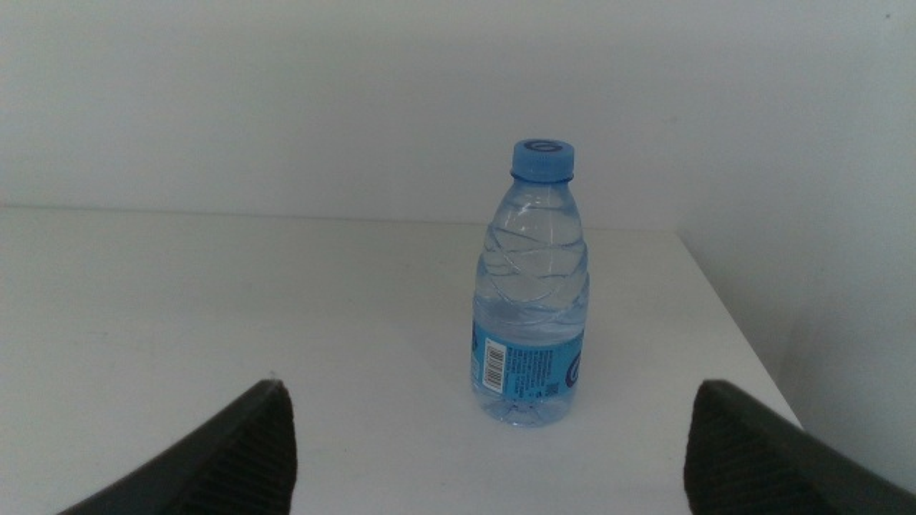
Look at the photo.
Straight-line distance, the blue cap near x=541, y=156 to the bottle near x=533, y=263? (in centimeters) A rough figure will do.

6 cm

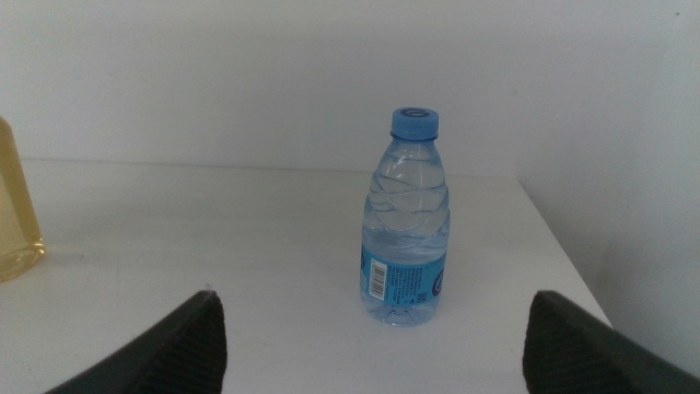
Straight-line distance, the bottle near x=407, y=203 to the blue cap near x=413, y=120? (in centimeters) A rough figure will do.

6 cm

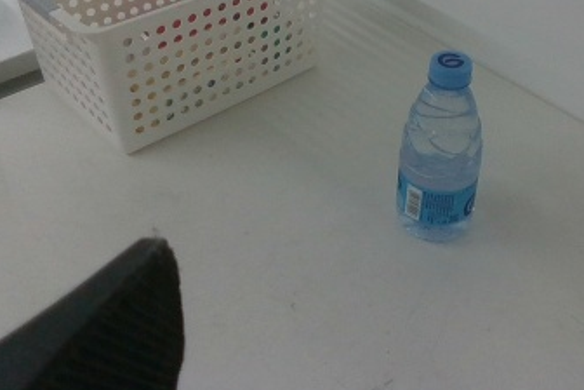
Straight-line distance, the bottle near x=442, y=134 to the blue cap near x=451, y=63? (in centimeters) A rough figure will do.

5 cm

